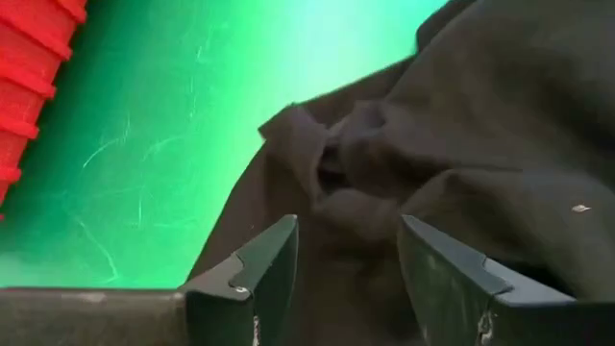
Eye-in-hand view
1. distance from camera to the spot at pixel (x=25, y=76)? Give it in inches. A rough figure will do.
8 in
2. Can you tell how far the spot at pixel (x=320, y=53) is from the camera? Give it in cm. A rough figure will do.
24 cm
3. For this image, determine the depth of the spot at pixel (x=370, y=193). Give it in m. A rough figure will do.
0.18 m
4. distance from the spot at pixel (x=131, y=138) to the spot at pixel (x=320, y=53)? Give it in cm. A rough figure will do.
16 cm
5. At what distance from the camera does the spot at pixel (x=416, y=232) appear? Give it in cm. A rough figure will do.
9 cm
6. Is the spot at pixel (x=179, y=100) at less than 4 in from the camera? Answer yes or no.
No
